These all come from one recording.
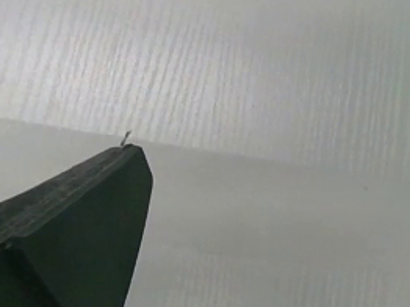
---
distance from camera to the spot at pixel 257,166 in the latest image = 0.308 metres
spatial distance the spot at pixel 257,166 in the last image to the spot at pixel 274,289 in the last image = 0.060 metres
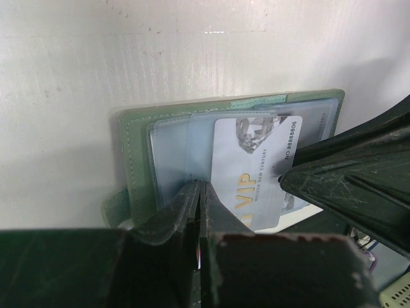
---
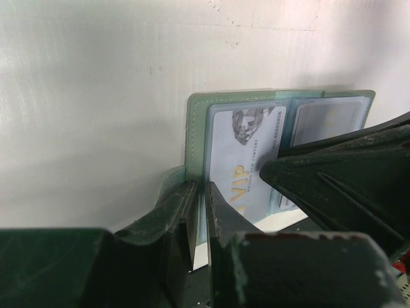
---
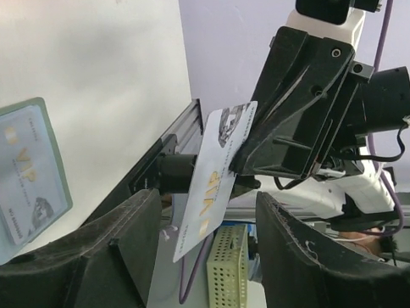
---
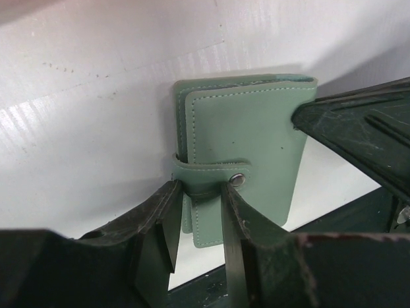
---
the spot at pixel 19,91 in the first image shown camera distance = 0.299 metres
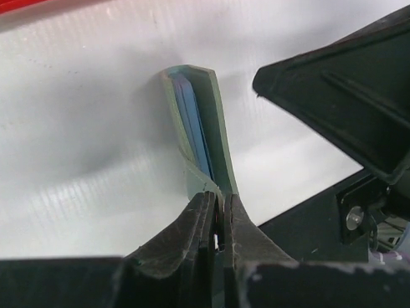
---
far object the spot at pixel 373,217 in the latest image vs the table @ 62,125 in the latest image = the spot at pixel 373,217 in the latest image
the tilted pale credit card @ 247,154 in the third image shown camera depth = 0.158 metres
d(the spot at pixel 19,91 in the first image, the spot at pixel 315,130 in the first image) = 0.141 metres
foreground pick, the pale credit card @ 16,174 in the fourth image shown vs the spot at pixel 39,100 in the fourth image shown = the pale credit card @ 16,174 in the fourth image shown
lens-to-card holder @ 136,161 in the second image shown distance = 0.125 metres
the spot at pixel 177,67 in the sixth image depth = 0.231 metres
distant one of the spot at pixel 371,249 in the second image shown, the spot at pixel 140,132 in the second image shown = the spot at pixel 371,249 in the second image shown
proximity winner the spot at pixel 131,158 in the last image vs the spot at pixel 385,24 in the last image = the spot at pixel 385,24 in the last image
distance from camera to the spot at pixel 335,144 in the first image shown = 0.312 metres
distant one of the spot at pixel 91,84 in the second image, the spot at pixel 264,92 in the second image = the spot at pixel 264,92 in the second image
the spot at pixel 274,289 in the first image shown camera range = 0.308 metres
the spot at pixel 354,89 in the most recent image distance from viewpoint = 0.136 metres
